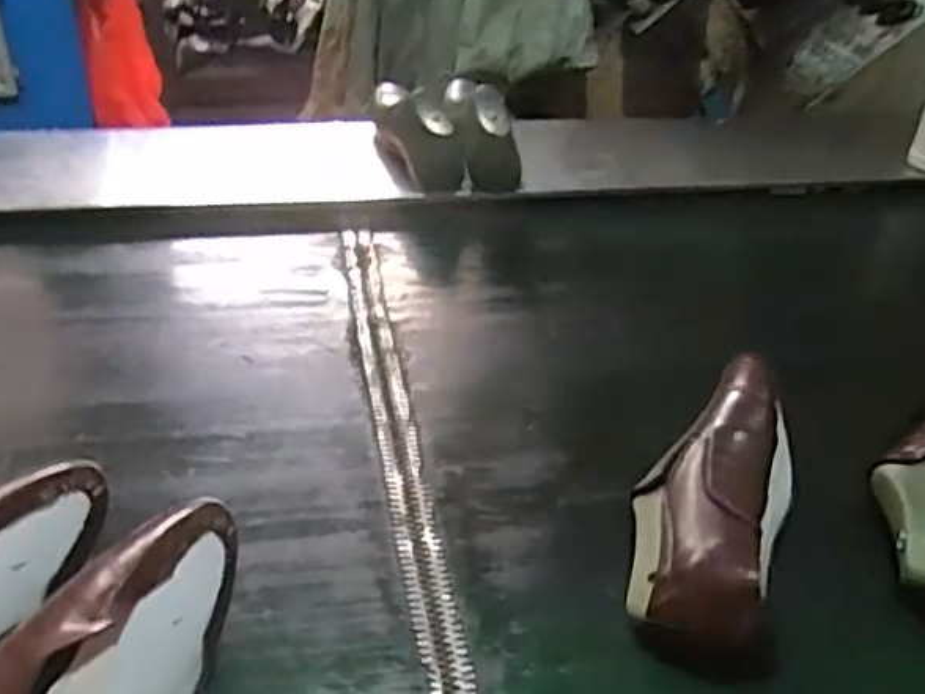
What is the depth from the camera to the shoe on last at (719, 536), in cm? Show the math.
Edges: (740, 354), (704, 675)
True size parallel to the image plane ≈ 23.6 cm
Apparent size = √((740 − 704)² + (675 − 354)²) = 323 px
Focal length ≈ 920 px
Distance = focal length × true size / apparent size = 920 × 23.6 / 323 = 67.2 cm
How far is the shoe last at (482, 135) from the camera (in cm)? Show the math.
Edges: (465, 77), (504, 192)
True size parallel to the image plane ≈ 15.7 cm
Apparent size = √((504 − 465)² + (192 − 77)²) = 121 px
Distance = focal length × true size / apparent size = 920 × 15.7 / 121 = 119.4 cm
